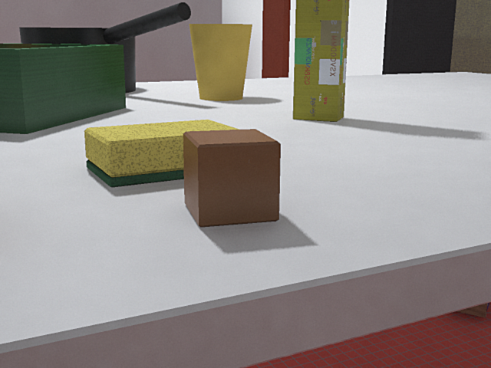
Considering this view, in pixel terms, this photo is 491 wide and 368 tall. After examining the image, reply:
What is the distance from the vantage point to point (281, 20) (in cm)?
334.8

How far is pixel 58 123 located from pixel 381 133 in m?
0.31

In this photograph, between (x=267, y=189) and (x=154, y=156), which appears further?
(x=154, y=156)

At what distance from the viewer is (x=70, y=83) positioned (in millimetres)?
597

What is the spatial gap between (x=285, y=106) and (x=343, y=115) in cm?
11.3

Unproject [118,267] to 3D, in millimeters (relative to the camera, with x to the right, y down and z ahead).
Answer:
(-50, 33, 234)

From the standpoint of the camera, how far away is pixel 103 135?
1.206 ft

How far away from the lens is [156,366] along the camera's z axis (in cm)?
20.0

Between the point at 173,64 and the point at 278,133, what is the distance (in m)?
4.47

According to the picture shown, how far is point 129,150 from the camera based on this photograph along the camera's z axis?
13.88 inches

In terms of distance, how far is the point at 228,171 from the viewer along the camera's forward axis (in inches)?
10.96

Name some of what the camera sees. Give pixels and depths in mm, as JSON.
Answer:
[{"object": "sponge", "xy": [141, 151], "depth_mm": 356}, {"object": "cup", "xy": [221, 59], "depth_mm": 774}]

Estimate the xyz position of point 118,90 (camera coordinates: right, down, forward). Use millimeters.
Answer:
(-150, -111, 697)

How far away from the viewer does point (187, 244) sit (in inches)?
10.23

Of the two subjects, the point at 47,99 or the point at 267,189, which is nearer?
the point at 267,189

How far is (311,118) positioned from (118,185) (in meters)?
0.32

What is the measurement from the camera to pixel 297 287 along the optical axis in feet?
0.72

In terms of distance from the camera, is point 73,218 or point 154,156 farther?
point 154,156
